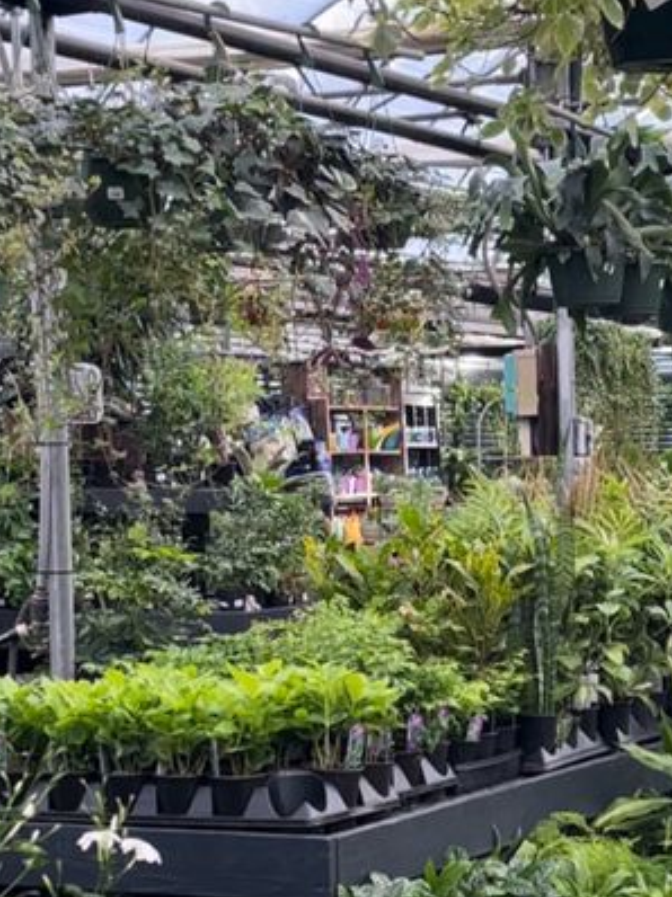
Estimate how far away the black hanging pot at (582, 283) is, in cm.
547.7
